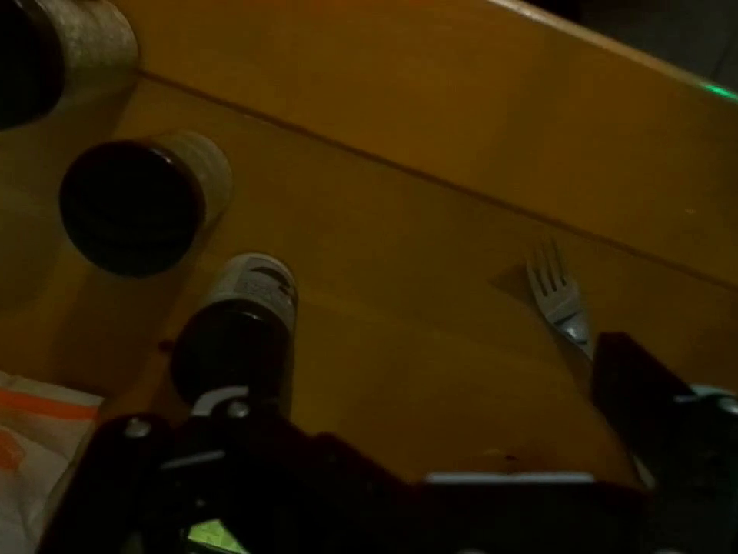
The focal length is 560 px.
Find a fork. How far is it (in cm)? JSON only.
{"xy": [555, 289], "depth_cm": 29.0}
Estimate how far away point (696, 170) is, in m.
0.276
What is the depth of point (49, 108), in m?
0.180
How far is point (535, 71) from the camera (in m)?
0.259
